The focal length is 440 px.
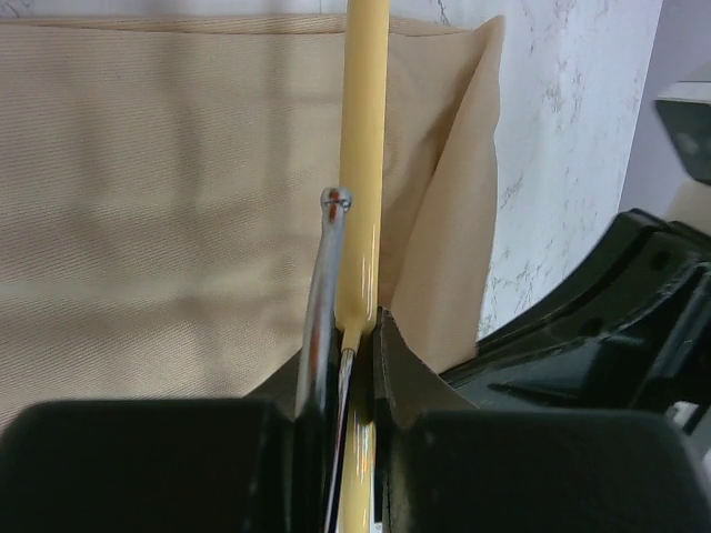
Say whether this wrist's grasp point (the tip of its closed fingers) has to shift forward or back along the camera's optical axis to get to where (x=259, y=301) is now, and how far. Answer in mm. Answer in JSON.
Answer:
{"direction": "forward", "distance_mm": 59}

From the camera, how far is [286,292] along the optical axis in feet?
0.714

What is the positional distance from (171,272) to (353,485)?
0.365 feet

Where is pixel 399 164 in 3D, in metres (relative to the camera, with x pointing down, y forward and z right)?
(-0.059, 0.248, 0.021)

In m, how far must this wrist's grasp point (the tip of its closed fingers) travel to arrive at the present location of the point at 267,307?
0.077

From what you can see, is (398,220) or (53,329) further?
(398,220)

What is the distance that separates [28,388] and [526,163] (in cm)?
35.7

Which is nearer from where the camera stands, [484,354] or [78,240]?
[78,240]

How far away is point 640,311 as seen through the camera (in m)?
0.150

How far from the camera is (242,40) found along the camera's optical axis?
0.171 meters

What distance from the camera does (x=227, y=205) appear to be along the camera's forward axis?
0.184m

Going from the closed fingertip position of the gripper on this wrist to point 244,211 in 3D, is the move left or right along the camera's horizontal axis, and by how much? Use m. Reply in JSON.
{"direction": "left", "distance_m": 0.050}

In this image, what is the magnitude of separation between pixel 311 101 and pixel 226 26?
0.048 m

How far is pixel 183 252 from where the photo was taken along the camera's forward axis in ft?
0.576

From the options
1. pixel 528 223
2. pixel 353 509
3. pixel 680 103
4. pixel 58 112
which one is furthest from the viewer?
pixel 528 223

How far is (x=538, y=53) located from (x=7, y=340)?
37.2 cm

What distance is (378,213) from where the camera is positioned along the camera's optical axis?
11.9 cm

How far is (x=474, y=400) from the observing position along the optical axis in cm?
18.3

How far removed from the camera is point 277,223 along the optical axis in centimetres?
20.4

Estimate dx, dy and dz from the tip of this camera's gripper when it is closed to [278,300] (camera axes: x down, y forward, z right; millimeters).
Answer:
(-3, 66, -40)

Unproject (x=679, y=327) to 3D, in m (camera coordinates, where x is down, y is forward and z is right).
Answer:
(0.020, 0.149, 0.110)

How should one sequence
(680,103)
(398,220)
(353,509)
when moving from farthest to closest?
(398,220) → (680,103) → (353,509)

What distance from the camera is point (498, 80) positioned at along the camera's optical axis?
297 millimetres

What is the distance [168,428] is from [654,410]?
0.589 ft

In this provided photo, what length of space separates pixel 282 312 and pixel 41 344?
0.100m

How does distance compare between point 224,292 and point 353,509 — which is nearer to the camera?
point 353,509

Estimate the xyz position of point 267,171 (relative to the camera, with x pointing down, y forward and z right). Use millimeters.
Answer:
(-43, 194, -42)
